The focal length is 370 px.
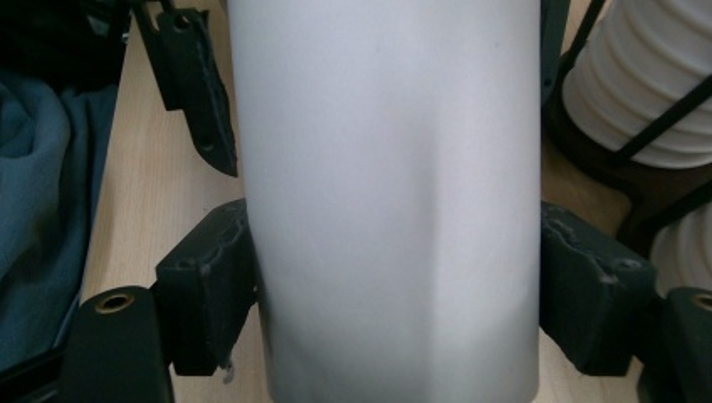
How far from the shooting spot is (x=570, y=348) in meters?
0.074

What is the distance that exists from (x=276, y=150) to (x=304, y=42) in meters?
0.019

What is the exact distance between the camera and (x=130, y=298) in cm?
6.4

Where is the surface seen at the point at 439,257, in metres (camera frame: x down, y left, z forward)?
(0.010, -0.015, 0.065)

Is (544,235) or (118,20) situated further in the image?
(118,20)

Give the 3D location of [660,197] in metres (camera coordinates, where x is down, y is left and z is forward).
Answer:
(-0.002, -0.151, 0.179)

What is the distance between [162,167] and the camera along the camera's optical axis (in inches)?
8.43

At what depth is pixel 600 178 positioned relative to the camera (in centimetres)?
19.2

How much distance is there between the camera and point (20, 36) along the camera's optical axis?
0.221m

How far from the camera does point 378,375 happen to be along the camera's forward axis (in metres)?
0.067

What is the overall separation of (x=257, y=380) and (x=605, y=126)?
207mm

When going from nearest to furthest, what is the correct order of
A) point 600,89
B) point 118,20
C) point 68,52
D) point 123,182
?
point 600,89 < point 123,182 < point 68,52 < point 118,20

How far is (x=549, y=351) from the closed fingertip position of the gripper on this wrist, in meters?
0.110

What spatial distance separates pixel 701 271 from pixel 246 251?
0.167 meters

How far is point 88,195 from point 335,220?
22.0cm

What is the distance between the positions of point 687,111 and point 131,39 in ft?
1.081

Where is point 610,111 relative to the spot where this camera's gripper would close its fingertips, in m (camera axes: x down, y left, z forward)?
(-0.050, -0.115, 0.063)

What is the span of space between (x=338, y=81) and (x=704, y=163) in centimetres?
20.8

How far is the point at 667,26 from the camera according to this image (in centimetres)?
13.9

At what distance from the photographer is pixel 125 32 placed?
11.45 inches

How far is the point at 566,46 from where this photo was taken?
0.239 metres

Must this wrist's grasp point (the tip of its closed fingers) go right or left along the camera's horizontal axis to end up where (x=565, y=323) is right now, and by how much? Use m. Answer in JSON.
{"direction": "right", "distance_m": 0.035}

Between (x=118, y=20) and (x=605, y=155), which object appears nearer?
(x=605, y=155)

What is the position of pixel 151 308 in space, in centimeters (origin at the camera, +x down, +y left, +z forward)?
(1.8, 3.4, 6.1)

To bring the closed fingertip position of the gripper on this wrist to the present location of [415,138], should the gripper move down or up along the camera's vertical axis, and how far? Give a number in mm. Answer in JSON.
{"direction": "up", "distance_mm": 17}

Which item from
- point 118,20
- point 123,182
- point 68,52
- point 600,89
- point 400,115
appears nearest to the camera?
point 400,115

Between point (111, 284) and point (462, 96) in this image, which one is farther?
point (111, 284)
